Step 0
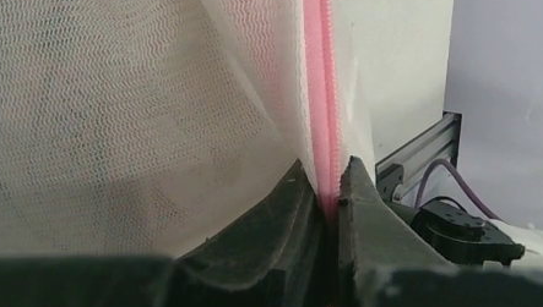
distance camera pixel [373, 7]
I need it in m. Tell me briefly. Approximately 0.468 m.
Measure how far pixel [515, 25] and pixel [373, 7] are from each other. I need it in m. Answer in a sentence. They're about 0.292 m apart.
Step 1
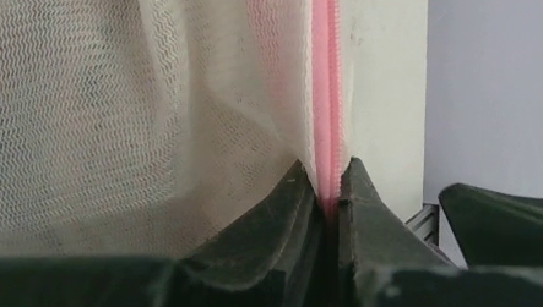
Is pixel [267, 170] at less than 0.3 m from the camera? yes
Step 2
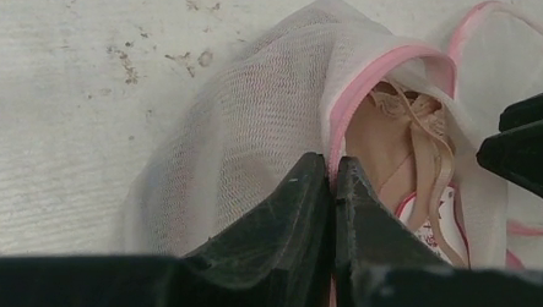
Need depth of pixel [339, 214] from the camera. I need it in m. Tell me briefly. Around 0.102 m.
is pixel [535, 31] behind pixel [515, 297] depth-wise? yes
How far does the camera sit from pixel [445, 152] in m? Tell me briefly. Roughly 0.221 m from the viewpoint.
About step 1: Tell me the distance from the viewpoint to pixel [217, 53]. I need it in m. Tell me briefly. Roughly 0.150 m.
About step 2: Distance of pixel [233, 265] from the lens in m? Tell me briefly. Roughly 0.078 m from the viewpoint.
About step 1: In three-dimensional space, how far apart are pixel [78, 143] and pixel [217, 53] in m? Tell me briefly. Just about 0.052 m.
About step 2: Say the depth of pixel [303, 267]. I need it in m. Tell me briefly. Approximately 0.084 m.
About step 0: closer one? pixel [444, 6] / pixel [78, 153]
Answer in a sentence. Pixel [78, 153] is closest.
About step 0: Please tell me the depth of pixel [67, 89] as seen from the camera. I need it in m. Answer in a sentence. Pixel [67, 89] sits about 0.163 m away.
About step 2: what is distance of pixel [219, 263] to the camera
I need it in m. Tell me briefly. Roughly 0.079 m.
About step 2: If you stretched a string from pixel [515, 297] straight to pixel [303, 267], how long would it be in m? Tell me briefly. Roughly 0.054 m.
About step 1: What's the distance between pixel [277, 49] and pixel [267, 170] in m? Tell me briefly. Somewhere around 0.040 m.
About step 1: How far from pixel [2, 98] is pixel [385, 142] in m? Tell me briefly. Approximately 0.460 m.
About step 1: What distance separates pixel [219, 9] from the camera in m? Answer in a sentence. I'd estimate 0.144 m.
